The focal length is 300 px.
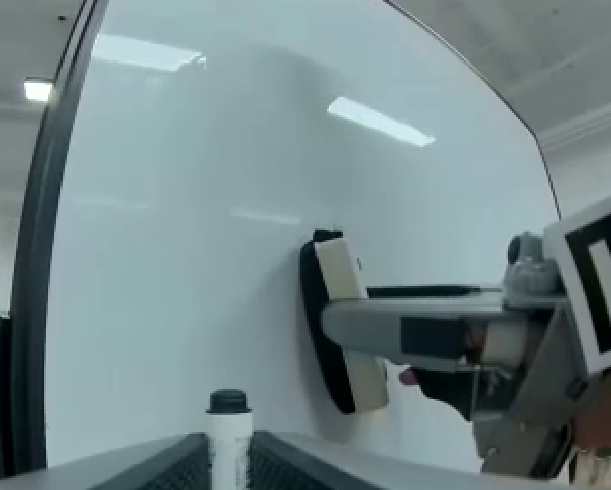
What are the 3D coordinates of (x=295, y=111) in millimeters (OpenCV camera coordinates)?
(-5, -116, 262)

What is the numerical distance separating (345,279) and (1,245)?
4579 millimetres

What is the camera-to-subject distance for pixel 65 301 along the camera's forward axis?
12.3 centimetres

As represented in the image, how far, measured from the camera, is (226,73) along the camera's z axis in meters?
0.230

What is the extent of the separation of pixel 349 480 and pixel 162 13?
0.324 metres

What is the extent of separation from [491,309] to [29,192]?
0.244 metres

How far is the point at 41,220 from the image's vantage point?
12.2 cm

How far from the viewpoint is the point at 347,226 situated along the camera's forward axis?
259mm

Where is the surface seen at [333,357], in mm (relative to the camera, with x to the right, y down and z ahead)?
(20, 71, 189)

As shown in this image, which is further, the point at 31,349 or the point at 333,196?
the point at 333,196

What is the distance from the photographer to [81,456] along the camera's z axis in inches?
4.18

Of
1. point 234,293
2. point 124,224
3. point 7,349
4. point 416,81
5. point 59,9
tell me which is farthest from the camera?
point 59,9

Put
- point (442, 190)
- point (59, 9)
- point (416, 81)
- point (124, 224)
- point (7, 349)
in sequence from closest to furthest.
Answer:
1. point (7, 349)
2. point (124, 224)
3. point (442, 190)
4. point (416, 81)
5. point (59, 9)

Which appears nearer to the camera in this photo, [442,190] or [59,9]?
[442,190]

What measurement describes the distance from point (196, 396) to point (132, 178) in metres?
0.138

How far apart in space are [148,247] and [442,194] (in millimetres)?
342

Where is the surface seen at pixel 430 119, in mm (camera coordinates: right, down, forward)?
(177, -170, 419)

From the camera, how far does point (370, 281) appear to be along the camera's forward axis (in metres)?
0.259

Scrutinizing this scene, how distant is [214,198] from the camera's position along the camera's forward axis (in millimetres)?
193

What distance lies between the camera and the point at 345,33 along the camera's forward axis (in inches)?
14.33

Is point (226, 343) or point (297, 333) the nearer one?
point (226, 343)

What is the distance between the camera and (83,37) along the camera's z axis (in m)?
0.161

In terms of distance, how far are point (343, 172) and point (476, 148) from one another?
14.09 inches
